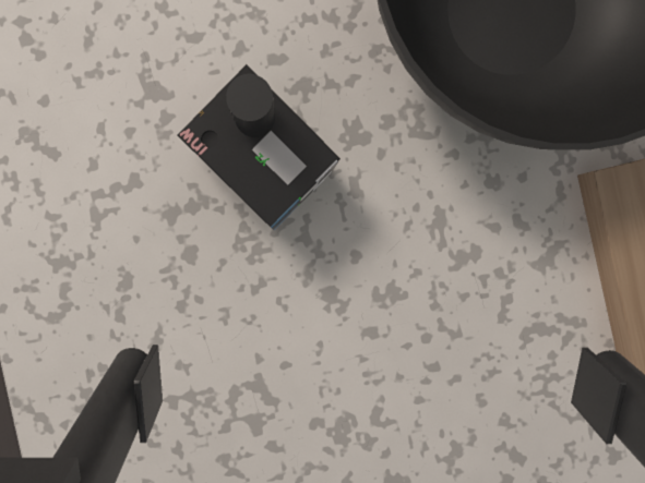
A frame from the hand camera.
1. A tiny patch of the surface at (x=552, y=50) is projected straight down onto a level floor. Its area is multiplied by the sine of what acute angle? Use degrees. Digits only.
89
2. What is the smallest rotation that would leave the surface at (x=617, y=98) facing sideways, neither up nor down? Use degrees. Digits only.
33
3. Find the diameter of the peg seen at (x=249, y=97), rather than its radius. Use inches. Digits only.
0.8
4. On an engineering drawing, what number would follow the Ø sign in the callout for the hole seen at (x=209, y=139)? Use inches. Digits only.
0.3
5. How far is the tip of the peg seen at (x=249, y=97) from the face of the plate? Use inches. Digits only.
1.4
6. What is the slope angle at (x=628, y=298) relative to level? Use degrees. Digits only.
1
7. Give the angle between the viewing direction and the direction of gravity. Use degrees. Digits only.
4
